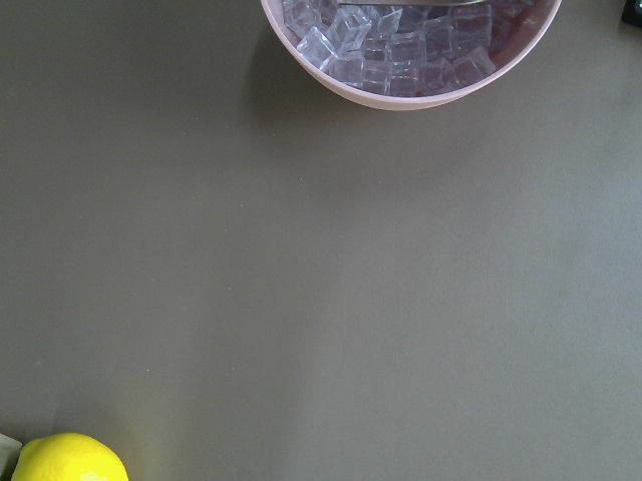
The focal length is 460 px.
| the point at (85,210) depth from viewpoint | 39.2 centimetres |
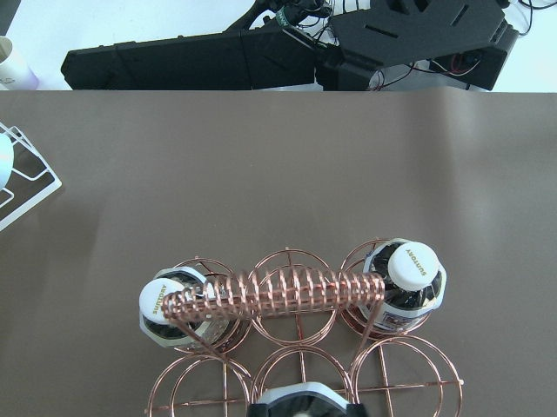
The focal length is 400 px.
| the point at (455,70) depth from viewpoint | 65.9 centimetres |
